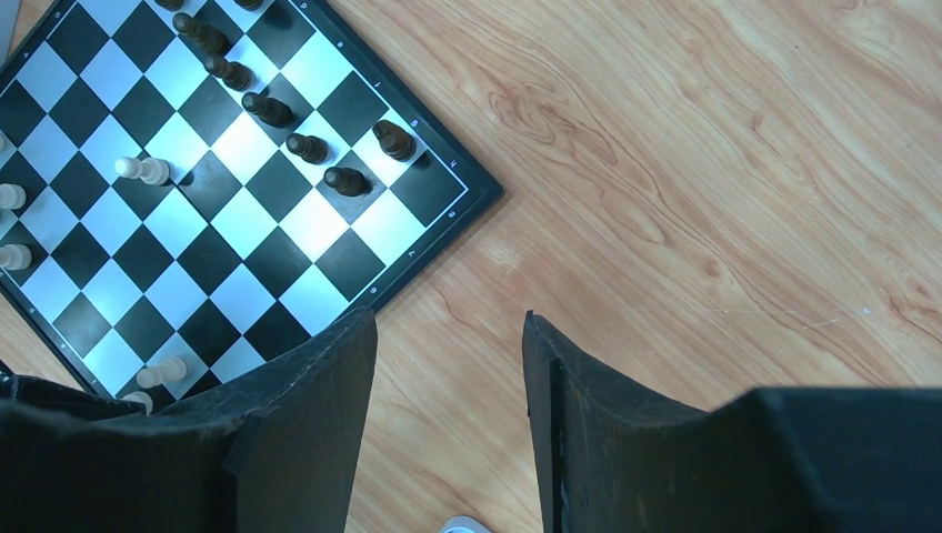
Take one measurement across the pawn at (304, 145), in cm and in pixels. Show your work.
Real size: about 2.5 cm
Opposite edges: (287, 137), (327, 157)
Apparent size = sqrt((327 - 287)^2 + (157 - 137)^2) = 45 px
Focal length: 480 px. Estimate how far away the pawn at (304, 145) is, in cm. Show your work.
Depth = focal length * real size / apparent size = 480 * 2.5 / 45 = 26.7 cm
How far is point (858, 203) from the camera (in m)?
0.25
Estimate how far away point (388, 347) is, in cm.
29.4
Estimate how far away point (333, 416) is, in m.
0.10
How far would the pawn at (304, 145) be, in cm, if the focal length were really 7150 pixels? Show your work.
Depth = focal length * real size / apparent size = 7150 * 2.5 / 45 = 397.2 cm
